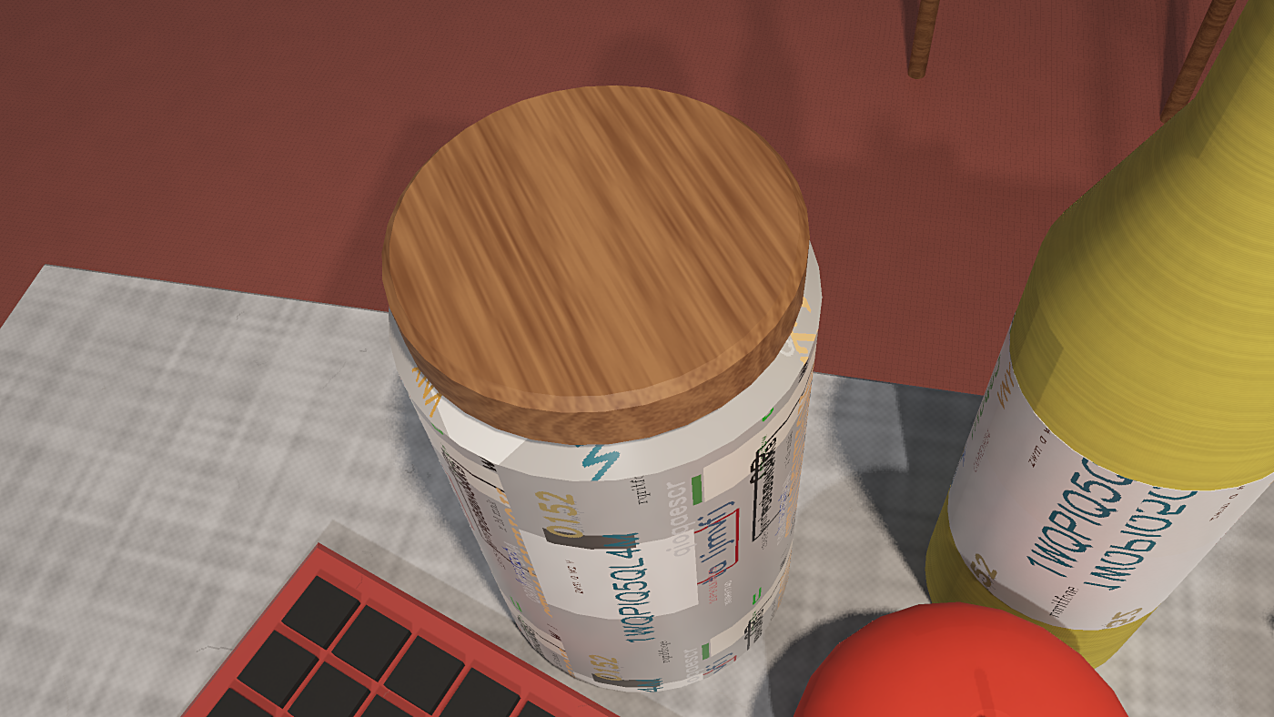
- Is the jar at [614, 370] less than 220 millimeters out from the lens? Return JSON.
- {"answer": true}
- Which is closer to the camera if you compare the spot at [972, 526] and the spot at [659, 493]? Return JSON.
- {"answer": "spot at [659, 493]"}
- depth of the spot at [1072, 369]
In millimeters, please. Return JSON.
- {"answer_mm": 192}
